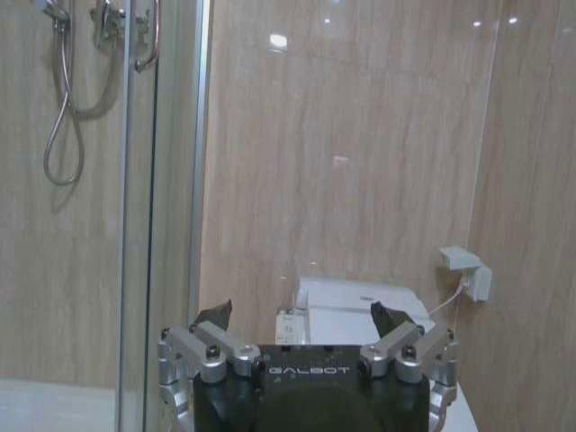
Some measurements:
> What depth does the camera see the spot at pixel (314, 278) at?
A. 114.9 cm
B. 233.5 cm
A
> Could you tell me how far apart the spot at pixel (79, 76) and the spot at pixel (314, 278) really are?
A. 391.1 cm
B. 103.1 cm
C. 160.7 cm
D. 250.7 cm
B
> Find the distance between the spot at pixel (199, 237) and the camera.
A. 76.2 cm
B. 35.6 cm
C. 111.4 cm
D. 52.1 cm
C
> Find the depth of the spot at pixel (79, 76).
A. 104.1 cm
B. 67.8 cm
A
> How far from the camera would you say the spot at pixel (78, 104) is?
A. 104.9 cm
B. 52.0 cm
A
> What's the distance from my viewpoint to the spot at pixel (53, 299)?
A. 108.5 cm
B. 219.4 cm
A
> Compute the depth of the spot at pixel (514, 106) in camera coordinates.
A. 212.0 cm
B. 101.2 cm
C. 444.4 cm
B
